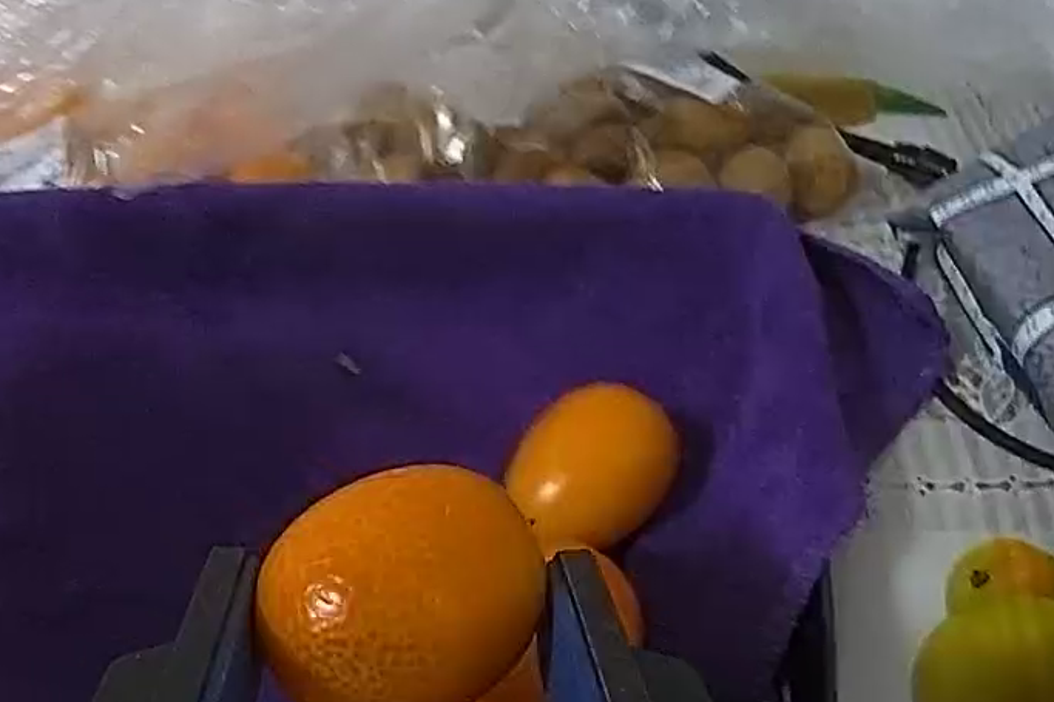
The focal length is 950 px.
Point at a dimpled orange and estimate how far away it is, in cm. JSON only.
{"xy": [398, 597], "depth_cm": 10.4}
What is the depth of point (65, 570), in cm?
21.6
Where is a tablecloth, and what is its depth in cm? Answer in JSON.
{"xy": [1000, 673], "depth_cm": 16.3}
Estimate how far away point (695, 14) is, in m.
0.208
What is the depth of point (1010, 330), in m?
0.192
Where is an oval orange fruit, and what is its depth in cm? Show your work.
Location: (591, 465)
Edges: (539, 415), (647, 523)
Size in pixels = sqrt((647 - 539)^2 + (523 - 415)^2) = 153 px
Actual size: about 3.2 cm
Distance from the camera = focal length * actual size / size in pixels = 950 * 3.2 / 153 = 19.9 cm
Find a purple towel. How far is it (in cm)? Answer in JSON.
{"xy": [153, 335], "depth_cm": 27.2}
